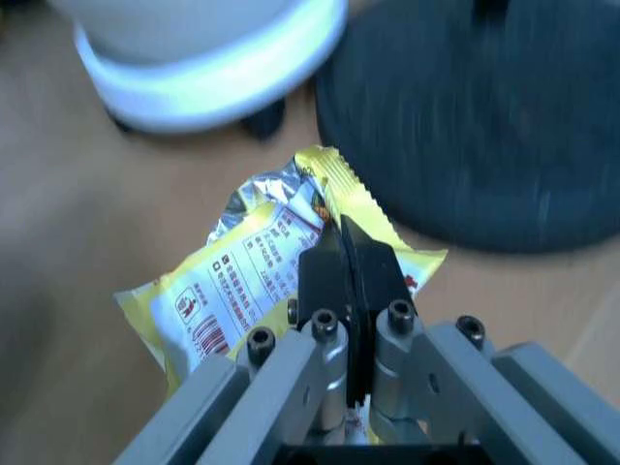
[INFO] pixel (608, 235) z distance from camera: 28 centimetres
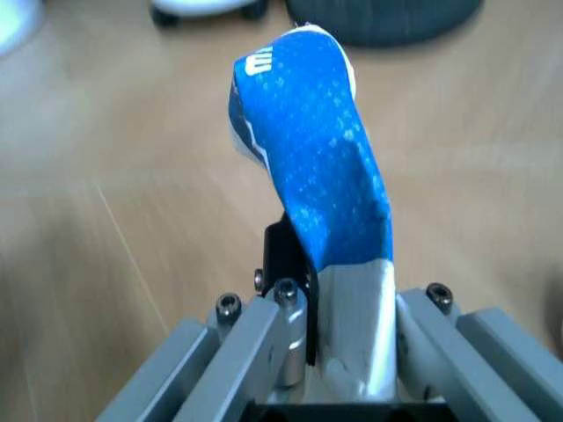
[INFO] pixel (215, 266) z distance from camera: 37 centimetres
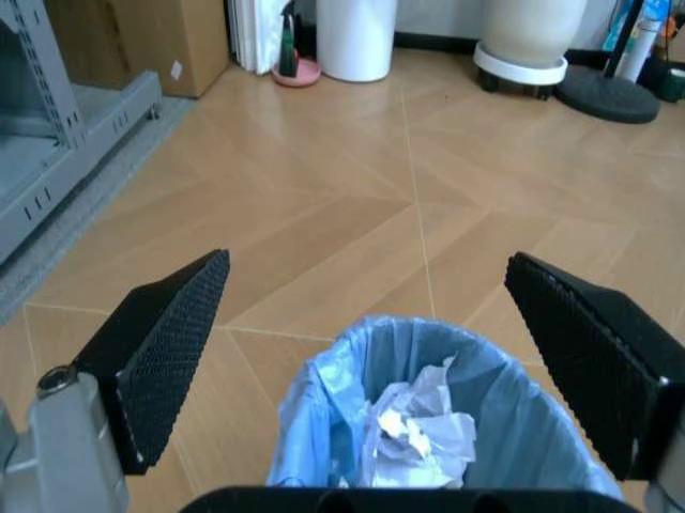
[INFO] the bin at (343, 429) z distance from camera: 30 centimetres
